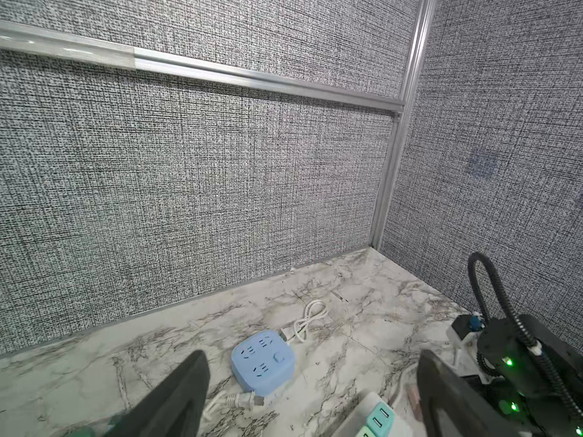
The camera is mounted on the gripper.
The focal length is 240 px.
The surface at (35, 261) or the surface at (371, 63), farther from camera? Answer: The surface at (371, 63)
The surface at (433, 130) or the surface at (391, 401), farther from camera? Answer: The surface at (433, 130)
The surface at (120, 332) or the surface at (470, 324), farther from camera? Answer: The surface at (120, 332)
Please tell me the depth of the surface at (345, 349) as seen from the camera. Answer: 49.2 centimeters
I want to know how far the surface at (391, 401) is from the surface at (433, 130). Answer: 67.4 centimeters
